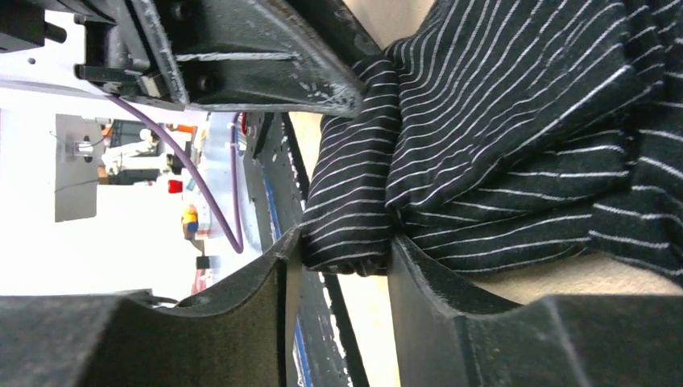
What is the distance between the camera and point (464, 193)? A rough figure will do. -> 9 cm.
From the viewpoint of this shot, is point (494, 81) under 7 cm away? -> No.
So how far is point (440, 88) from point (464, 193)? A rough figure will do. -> 4 cm.
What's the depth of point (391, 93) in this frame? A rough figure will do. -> 14 cm.
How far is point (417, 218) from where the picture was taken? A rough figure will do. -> 11 cm.
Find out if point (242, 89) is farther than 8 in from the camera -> No.
